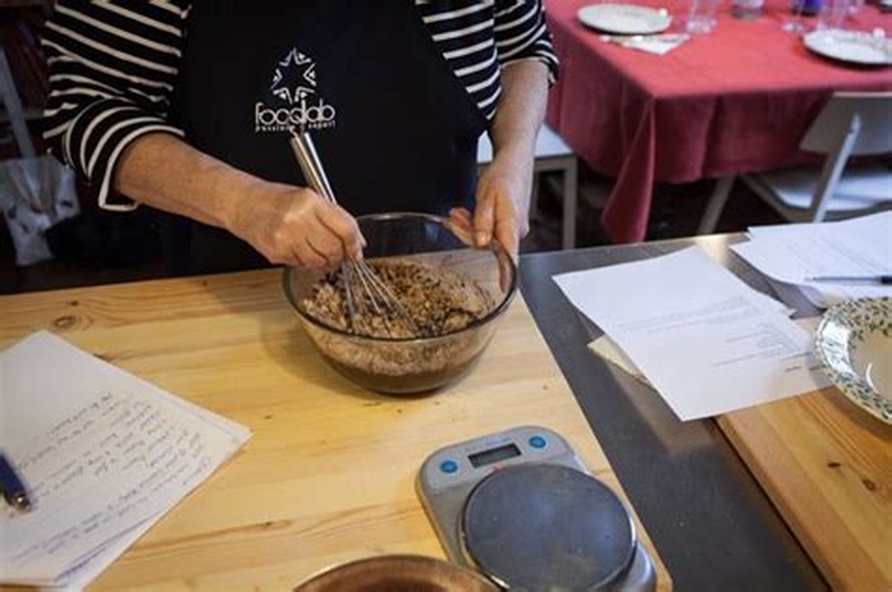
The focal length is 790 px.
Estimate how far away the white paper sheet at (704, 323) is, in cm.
84.0
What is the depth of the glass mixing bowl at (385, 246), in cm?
72.3
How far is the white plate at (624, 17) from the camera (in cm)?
204.5
